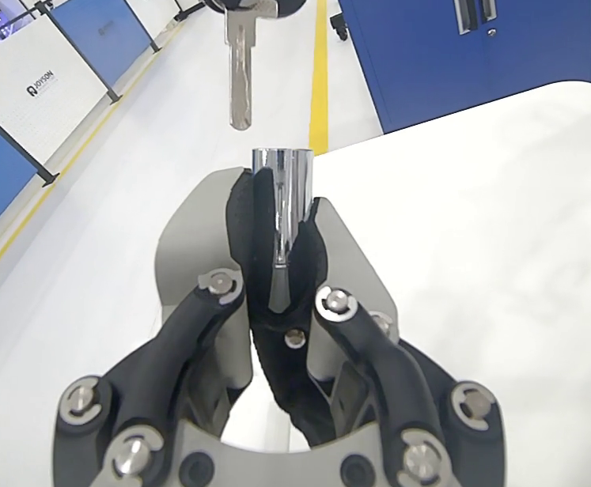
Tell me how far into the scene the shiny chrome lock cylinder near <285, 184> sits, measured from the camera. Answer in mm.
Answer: The camera is 112 millimeters from the shiny chrome lock cylinder near <285, 184>.
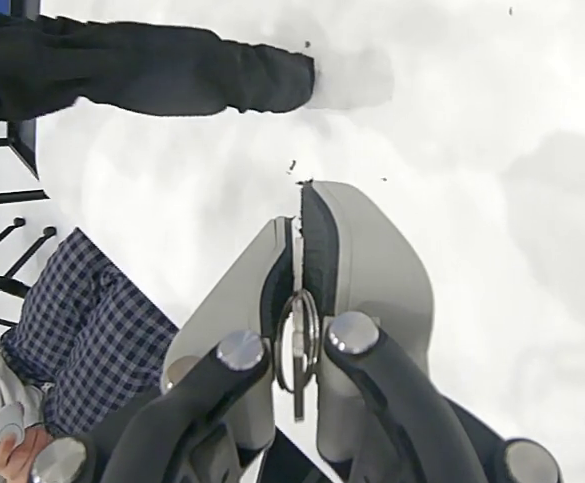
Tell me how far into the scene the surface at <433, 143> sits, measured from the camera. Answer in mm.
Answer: The camera is 267 millimeters from the surface at <433, 143>.
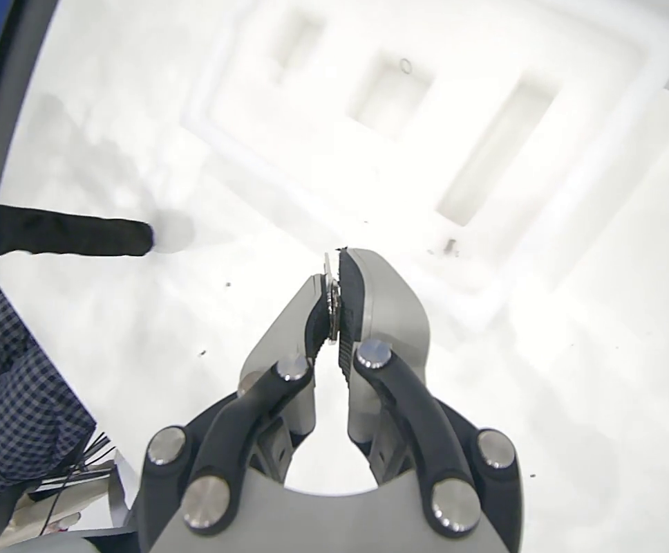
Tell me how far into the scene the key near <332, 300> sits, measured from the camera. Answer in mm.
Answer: The camera is 115 millimeters from the key near <332, 300>.
